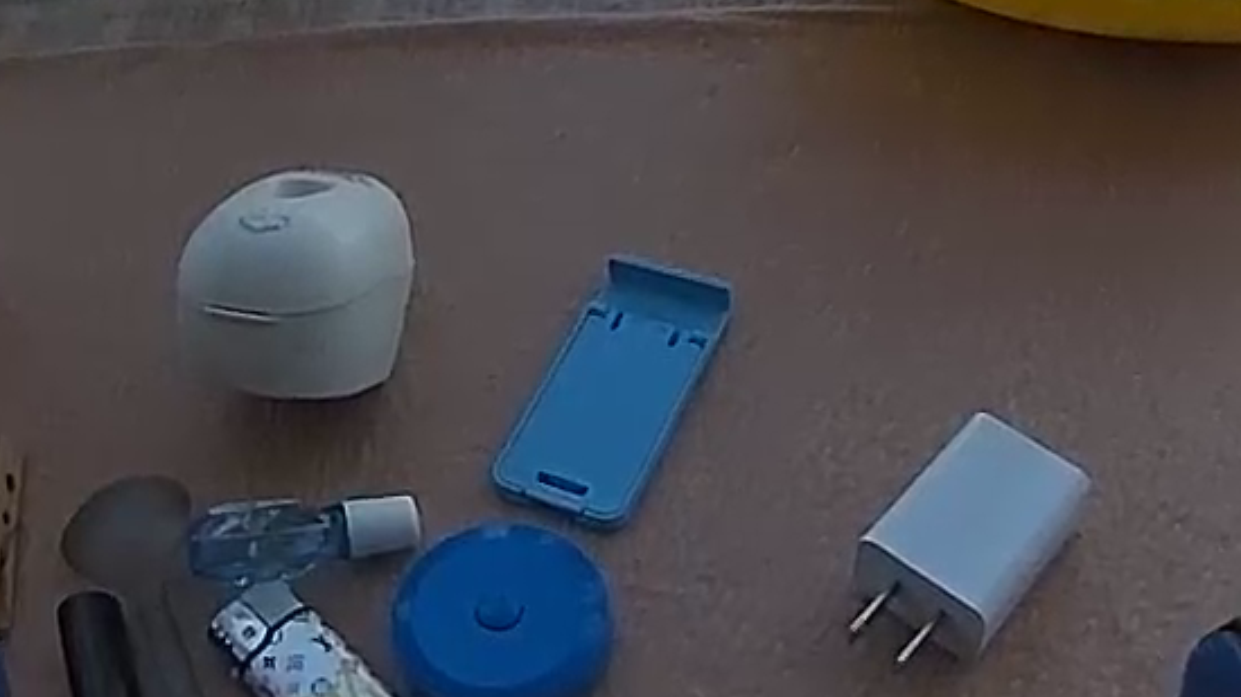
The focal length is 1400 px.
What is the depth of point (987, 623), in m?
0.28
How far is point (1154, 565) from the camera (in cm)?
30.9
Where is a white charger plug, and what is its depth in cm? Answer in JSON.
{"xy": [969, 535], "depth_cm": 29.5}
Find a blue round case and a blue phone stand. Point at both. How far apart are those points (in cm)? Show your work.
Blue round case: pixel (506, 630), depth ≈ 30.1 cm
Blue phone stand: pixel (612, 393), depth ≈ 35.7 cm
Offset in the image plane ≈ 5.2 cm
Depth offset = 35.7 − 30.1 = 5.6 cm
Total distance = √(offset in the image plane² + depth offset²) = √(5.2² + 5.6²) = 7.6 cm
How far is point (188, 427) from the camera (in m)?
0.36
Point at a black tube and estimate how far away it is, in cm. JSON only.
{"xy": [111, 693], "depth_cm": 29.4}
